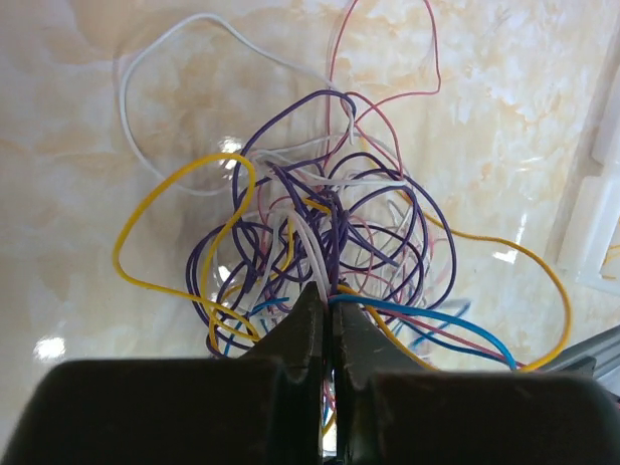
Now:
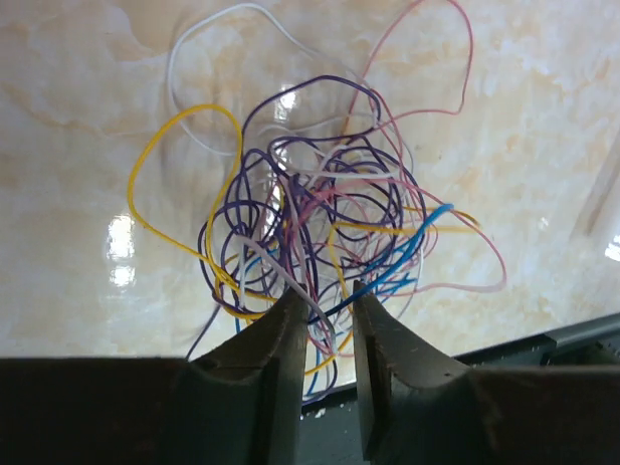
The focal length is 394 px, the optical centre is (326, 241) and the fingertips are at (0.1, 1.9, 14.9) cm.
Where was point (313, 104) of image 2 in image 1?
[294, 123]
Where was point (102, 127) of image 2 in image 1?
[37, 145]
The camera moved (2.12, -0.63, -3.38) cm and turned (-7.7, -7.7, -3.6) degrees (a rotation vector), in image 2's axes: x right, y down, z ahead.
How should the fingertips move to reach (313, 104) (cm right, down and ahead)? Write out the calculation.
Match in image 1: (294, 123)
Lens distortion: small
With the camera's turn undone = (294, 123) rotated by (7.7, 7.7, 3.6) degrees = (356, 62)
Disparity in x = 356 - 313 = 43 px
Pixels from centre = 356 - 326 = 30 px
Depth = (focal length * move right - pixels from centre * move ahead) / disparity = (394 * 2.12 - 30 * (-3.38)) / 43 = (835.28 - (-101.4)) / 43 = 936.68 / 43 = 21.8 cm
Right of the camera = (x - centre x) * depth / focal length = (313 - 326) * 21.8 / 394 = -0.7 cm
Down from the camera = (y - centre y) * depth / focal length = (104 - 241) * 21.8 / 394 = -7.6 cm
Offset = (right, down, depth) - fingertips = (-0.7, -7.6, 21.8) - (0.1, 1.9, 14.9) = (-0.8, -9.5, 6.9) cm
Is that point where the fingertips would close? no
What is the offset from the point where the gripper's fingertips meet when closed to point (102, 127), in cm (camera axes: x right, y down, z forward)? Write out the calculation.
Match in image 1: (37, 145)
Lens distortion: small
With the camera's turn undone = (37, 145) rotated by (7.7, 7.7, 3.6) degrees = (109, 81)
Disparity in y = 81 - 127 = -46 px
Pixels from centre = 81 - 241 = -160 px
Depth = (focal length * move down - pixels from centre * move ahead) / disparity = (394 * (-0.63) - (-160) * (-3.38)) / (-46) = (-248.22 - 540.8) / (-46) = -789.02 / (-46) = 17.2 cm
Right of the camera ~ -9.9 cm
Down from the camera ~ -5.1 cm
Offset = (right, down, depth) - fingertips = (-9.9, -5.1, 17.2) - (0.1, 1.9, 14.9) = (-10.0, -7.0, 2.3) cm
Is that point where the fingertips would close? no
